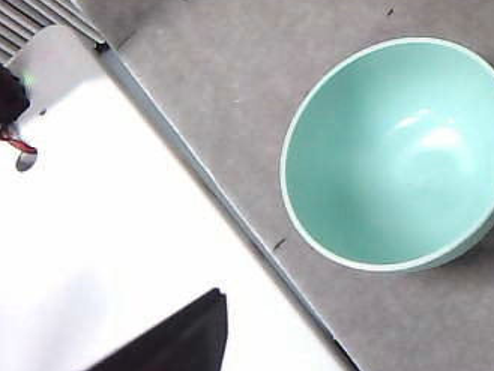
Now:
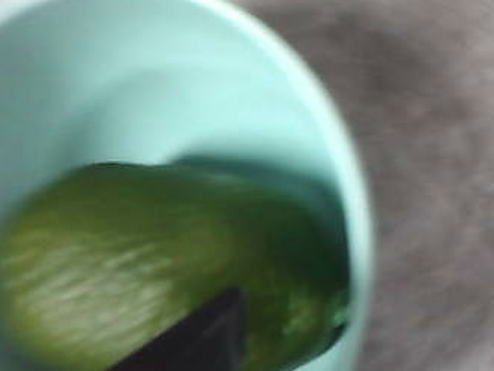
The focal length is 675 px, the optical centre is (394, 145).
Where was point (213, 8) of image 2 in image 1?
[444, 45]
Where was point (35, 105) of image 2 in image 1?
[349, 112]
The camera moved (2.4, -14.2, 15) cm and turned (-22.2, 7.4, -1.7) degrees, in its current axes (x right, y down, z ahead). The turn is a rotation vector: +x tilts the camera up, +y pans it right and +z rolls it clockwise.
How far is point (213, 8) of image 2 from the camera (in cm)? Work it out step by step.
In image 1: (444, 45)
Lens distortion: small
Without the rotation = (444, 45) rotated by (22.2, -7.4, 1.7) degrees = (364, -254)
Parallax in y = -254 - 8 = -262 px
Pixels from centre = -254 - 145 = -399 px
Depth = (focal length · move down - pixels from centre · move ahead) / parallax = (675 · (-14.2) - (-399) · 15) / (-262) = (-9585 - (-5985)) / (-262) = -3600 / (-262) = 13.7 cm
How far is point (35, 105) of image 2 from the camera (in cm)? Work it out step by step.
In image 1: (349, 112)
Lens distortion: small
Without the rotation = (349, 112) rotated by (22.2, -7.4, 1.7) degrees = (255, -176)
Parallax in y = -176 - 105 = -281 px
Pixels from centre = -176 - 145 = -321 px
Depth = (focal length · move down - pixels from centre · move ahead) / parallax = (675 · (-14.2) - (-321) · 15) / (-281) = (-9585 - (-4815)) / (-281) = -4770 / (-281) = 17.0 cm
